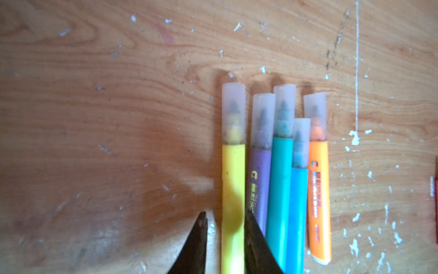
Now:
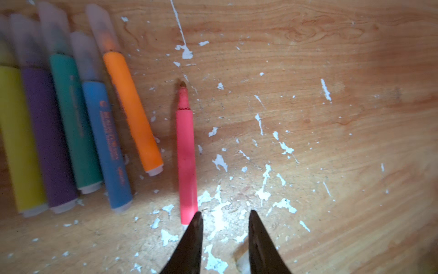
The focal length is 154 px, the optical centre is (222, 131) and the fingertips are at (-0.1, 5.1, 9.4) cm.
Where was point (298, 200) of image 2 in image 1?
out of view
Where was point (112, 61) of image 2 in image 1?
[323, 151]
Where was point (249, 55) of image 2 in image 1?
[393, 147]
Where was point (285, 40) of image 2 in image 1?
[417, 137]
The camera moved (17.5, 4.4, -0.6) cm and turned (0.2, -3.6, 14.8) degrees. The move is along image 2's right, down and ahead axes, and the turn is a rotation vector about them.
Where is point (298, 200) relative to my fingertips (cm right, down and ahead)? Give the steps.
In image 1: out of view, so can't triangulate
Depth by eye ≈ 18.0 cm
Right of the camera ≈ 8.9 cm
Down from the camera ≈ 7.5 cm
Offset = (right, down, depth) − fingertips = (8.9, 7.5, 18.0) − (-0.1, 5.1, 9.4) = (9.0, 2.4, 8.6) cm
Between the fingers? no
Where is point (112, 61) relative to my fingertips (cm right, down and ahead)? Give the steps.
In image 1: (323, 151)
Lens distortion: small
With the camera's turn undone = (323, 151) rotated by (-0.2, 3.6, -14.8) degrees = (339, 124)
Shift in x = 339 − 112 = 227 px
Pixels from centre = 339 − 222 = 117 px
Depth = (focal length × move right − pixels from centre × move ahead) / shift = (154 × 17.5 − 117 × (-0.6)) / 227 = (2695 − (-70.2)) / 227 = 2765.2 / 227 = 12.2 cm
Right of the camera ≈ -8.8 cm
Down from the camera ≈ -5.2 cm
Offset = (right, down, depth) − fingertips = (-8.8, -5.2, 12.2) − (-0.1, 5.1, 9.4) = (-8.7, -10.3, 2.8) cm
Between the fingers? no
